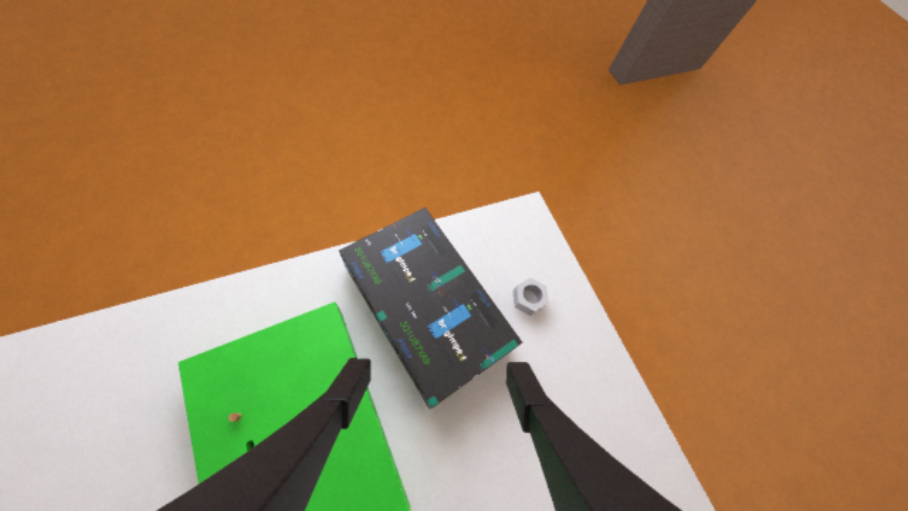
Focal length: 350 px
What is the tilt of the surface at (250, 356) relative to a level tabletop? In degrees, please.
0
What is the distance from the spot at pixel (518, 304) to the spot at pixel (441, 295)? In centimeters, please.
9
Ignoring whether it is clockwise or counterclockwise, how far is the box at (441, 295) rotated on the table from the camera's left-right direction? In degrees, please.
56
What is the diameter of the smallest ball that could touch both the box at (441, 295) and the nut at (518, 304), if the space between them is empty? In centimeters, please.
3
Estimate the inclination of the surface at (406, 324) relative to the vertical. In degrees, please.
90
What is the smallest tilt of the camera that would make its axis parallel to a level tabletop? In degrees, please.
64
